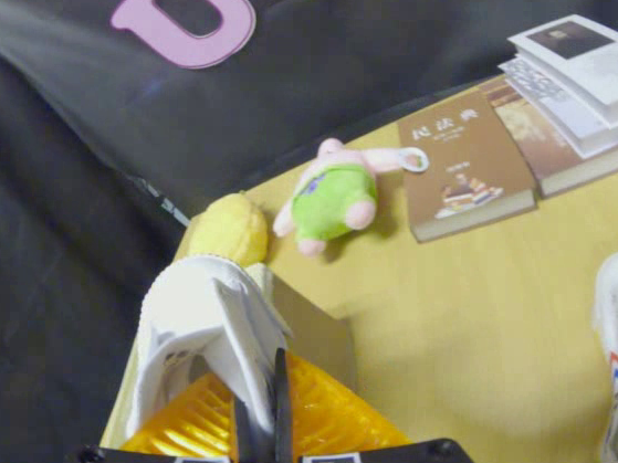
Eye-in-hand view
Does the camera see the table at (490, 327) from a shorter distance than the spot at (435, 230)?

yes

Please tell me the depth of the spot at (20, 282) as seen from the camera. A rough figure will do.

63 centimetres

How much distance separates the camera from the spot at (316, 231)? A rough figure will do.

50 centimetres

